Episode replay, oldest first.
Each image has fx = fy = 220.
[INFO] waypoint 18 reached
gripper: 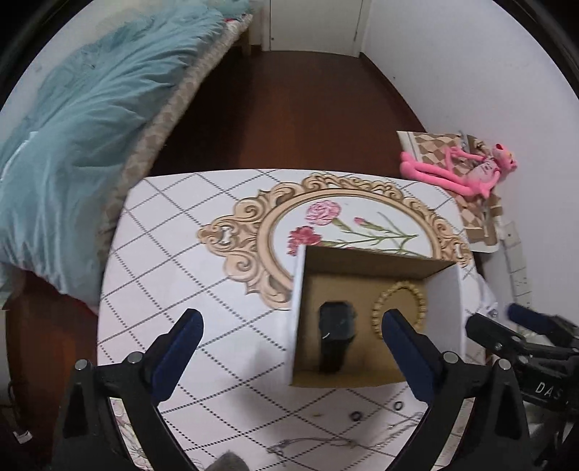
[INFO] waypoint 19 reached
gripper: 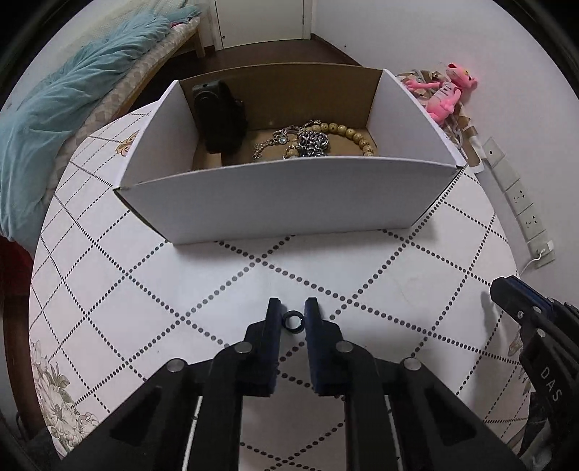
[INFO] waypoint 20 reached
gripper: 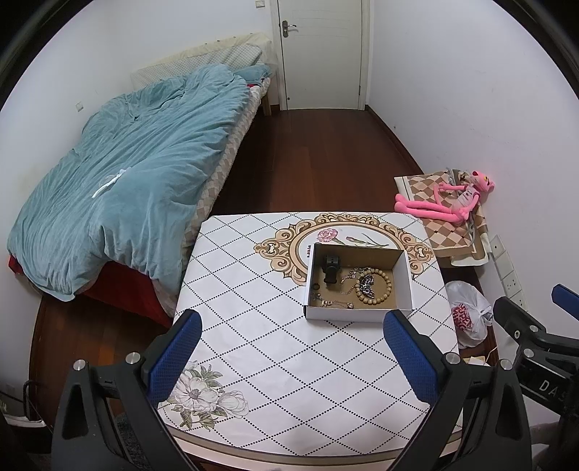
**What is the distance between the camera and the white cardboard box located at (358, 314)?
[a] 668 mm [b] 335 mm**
b

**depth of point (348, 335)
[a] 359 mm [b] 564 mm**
a

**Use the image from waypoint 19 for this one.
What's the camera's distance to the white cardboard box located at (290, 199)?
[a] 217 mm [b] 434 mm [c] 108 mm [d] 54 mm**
c

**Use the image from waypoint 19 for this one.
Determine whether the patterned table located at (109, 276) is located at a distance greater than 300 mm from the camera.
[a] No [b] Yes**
a

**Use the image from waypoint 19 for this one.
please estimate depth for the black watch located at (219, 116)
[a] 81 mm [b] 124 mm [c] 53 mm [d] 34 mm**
b

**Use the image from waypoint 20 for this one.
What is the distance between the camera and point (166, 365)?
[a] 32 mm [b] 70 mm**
b

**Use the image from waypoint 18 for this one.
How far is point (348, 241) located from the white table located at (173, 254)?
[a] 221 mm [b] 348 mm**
a

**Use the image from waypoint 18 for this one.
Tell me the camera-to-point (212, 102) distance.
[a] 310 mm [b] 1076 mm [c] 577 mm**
b

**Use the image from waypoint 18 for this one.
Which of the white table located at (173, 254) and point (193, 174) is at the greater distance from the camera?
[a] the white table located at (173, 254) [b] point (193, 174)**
b

